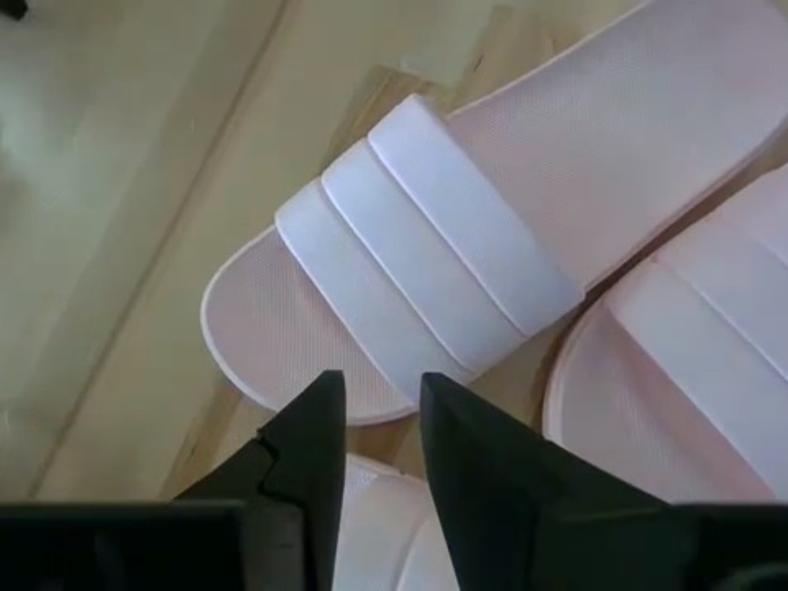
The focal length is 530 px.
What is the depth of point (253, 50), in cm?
26.9
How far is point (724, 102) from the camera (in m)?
0.215
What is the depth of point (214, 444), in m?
0.239
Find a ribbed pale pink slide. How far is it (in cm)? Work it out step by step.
Location: (478, 212)
Endpoints: (428, 105), (584, 291)
Size in pixels = √((584 - 428)² + (291 - 105)²) = 243 px
Real size ≈ 8.3 cm
Depth = focal length × real size / size in pixels = 530 × 8.3 / 243 = 18.1 cm
